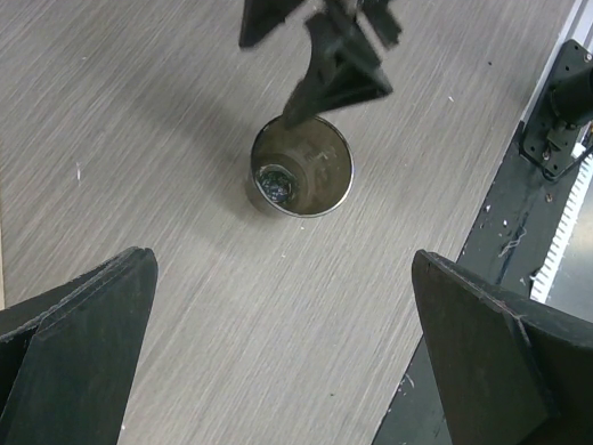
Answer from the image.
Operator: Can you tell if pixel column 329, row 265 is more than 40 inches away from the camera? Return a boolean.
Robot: False
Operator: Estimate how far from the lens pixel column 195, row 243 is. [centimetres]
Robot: 42.2 centimetres.
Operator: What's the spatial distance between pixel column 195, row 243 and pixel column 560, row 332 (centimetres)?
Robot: 37.0 centimetres.
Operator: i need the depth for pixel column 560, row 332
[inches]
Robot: 3.1 inches.
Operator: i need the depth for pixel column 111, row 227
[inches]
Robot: 15.7 inches.
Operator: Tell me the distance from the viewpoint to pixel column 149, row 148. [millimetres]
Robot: 419 millimetres.
